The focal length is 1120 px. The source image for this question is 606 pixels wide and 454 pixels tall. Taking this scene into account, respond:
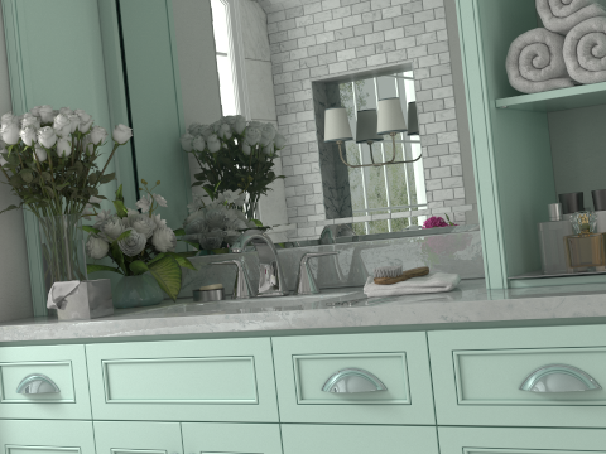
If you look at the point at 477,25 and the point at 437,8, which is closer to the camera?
the point at 477,25

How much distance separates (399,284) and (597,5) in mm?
809

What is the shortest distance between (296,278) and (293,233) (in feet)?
0.45

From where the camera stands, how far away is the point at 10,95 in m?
3.50

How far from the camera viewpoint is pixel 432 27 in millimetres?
3252

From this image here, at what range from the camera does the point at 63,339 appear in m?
3.11

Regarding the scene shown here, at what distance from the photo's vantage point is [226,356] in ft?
9.17

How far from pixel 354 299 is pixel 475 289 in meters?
0.30

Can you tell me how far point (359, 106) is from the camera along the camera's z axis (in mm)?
3379

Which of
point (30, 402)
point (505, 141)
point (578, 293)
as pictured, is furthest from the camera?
point (30, 402)

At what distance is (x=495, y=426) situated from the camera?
2.47m

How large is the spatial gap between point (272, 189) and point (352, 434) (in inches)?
43.7

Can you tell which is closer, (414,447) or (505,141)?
(414,447)

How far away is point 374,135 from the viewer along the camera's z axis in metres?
3.36

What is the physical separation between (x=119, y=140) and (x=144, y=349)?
73 cm

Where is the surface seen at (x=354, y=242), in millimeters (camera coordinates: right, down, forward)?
(151, 47, 3396)

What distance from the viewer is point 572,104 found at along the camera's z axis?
2.93 m

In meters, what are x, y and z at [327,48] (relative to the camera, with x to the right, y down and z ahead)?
(0.07, -0.54, 3.42)

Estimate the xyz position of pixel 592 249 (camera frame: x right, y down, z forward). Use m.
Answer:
(3.33, 0.26, 13.47)

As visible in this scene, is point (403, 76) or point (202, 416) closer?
point (202, 416)

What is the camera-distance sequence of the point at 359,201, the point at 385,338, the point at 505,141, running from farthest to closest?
the point at 359,201
the point at 505,141
the point at 385,338

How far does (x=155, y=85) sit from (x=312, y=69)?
60cm

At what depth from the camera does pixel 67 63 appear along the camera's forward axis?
144 inches
